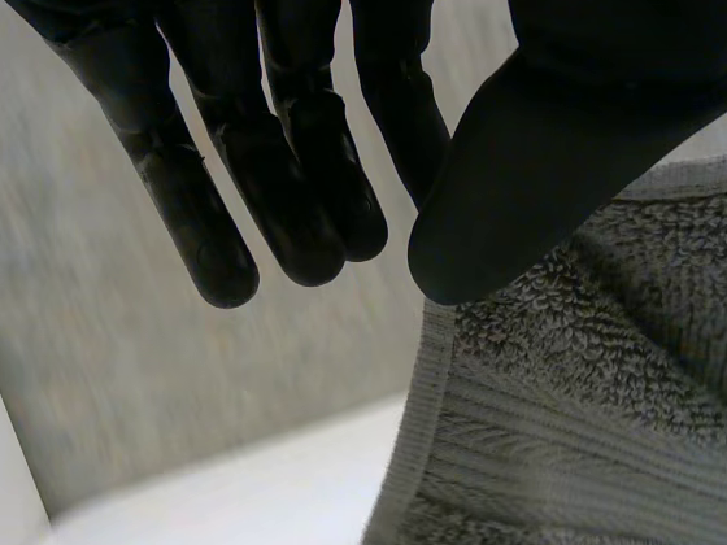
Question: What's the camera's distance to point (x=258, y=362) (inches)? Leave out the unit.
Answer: 26.1

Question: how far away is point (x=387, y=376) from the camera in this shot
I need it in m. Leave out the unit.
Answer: 0.690

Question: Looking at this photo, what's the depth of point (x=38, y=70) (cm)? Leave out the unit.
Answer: 61.6

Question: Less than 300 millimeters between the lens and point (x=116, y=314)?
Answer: no

